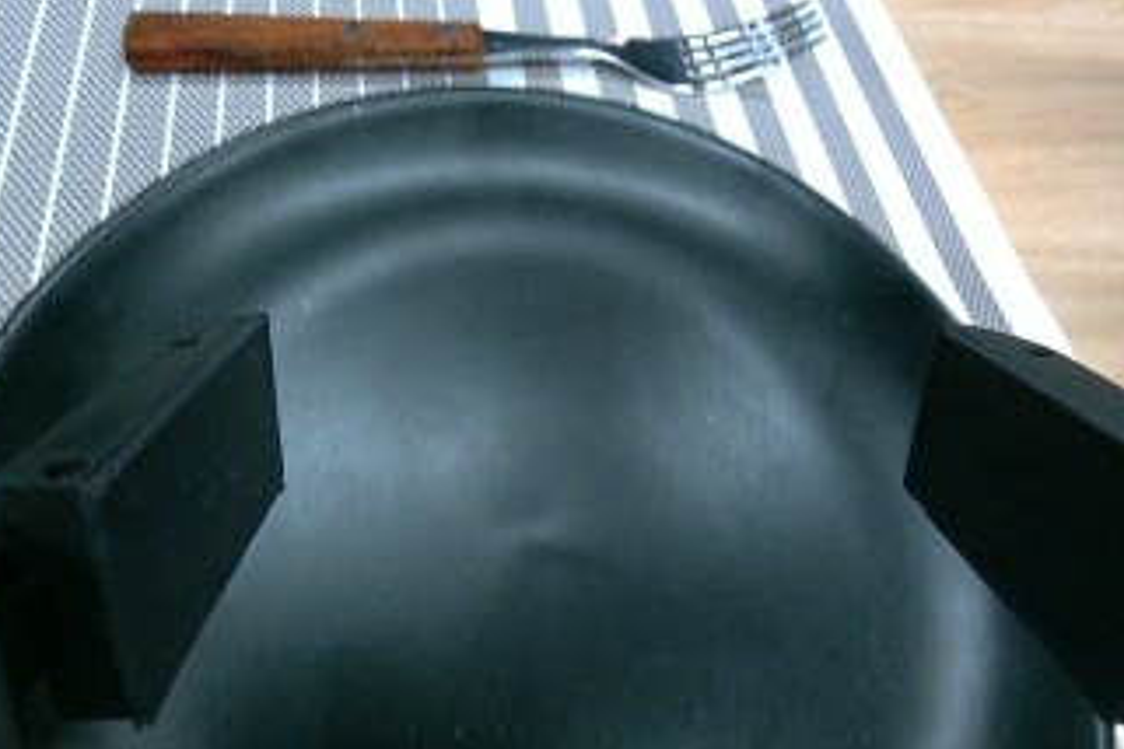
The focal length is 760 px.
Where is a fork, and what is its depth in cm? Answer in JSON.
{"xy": [723, 57], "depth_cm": 24.5}
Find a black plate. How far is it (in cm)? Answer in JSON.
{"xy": [600, 551], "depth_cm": 15.8}
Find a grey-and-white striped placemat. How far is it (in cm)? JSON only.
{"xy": [36, 138], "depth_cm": 19.4}
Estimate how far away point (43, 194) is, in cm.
18.6
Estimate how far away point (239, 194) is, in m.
0.167
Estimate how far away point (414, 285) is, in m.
0.178
